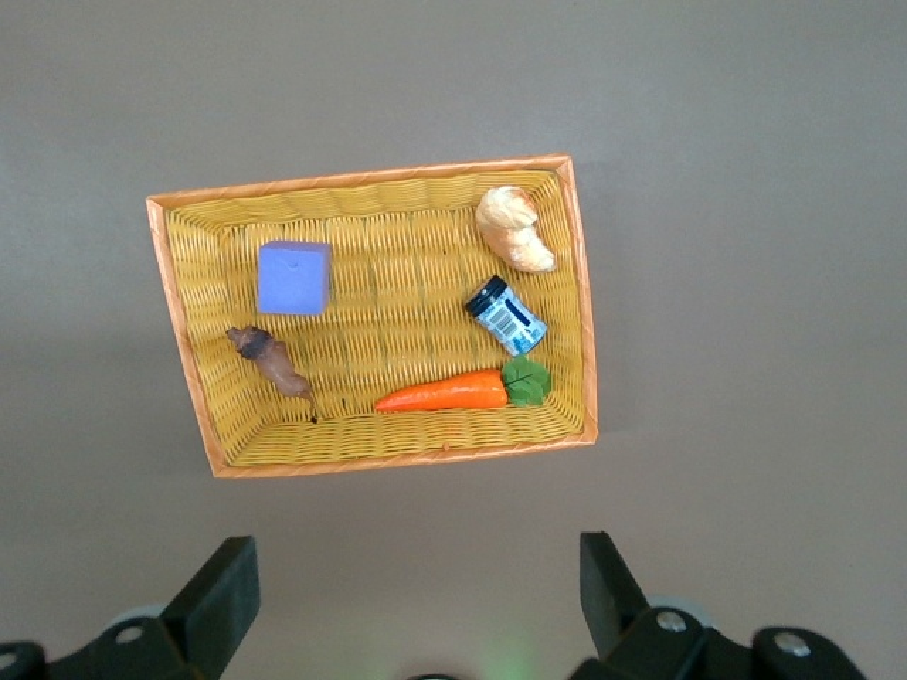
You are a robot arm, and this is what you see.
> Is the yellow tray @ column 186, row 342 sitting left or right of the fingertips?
Left
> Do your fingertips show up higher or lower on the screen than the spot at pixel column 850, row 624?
Higher
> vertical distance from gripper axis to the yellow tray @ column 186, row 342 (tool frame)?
Up by 1.9 cm
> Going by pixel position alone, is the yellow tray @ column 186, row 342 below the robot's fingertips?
No
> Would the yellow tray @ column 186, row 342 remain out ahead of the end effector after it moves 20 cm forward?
Yes
